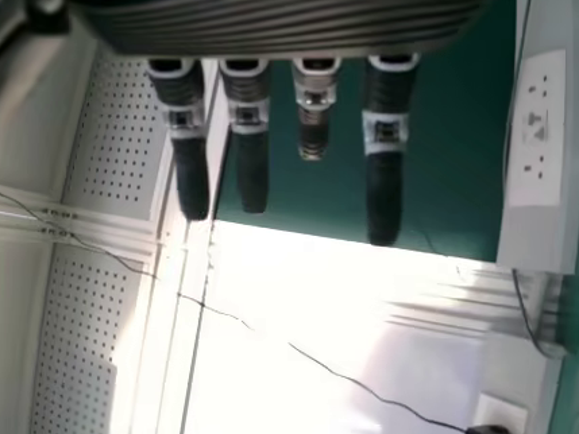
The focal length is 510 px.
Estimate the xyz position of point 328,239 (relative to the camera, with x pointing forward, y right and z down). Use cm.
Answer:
(79.1, 6.2, 3.5)

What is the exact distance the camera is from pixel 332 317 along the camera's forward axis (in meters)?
0.774

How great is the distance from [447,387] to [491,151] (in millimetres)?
347

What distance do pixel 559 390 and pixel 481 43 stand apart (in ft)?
1.659

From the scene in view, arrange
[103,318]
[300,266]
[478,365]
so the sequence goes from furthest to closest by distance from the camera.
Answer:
[103,318] > [300,266] > [478,365]

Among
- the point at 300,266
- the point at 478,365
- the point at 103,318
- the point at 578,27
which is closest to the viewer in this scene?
the point at 578,27

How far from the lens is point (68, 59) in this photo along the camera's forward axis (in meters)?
0.961

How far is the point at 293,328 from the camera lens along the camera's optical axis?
79.5 centimetres

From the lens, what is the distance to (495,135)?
0.702m

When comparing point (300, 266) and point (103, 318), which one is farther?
point (103, 318)

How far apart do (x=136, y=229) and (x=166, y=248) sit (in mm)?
79

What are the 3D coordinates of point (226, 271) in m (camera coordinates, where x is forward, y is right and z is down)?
(0.850, -0.107, 0.093)

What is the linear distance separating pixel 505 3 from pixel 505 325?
0.486m

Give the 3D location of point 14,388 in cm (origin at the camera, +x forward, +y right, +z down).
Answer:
(92.9, -56.4, 36.2)

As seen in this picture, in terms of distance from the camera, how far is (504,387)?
24.13 inches

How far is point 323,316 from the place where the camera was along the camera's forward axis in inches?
30.73

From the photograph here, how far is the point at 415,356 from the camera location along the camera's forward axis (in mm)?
720

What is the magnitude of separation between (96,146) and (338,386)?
66.2cm

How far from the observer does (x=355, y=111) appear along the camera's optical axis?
2.605 feet

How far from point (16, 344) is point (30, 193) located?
0.311 m

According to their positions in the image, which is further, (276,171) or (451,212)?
(276,171)

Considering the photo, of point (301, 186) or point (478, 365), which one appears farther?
point (301, 186)

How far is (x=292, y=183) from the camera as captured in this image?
2.705ft
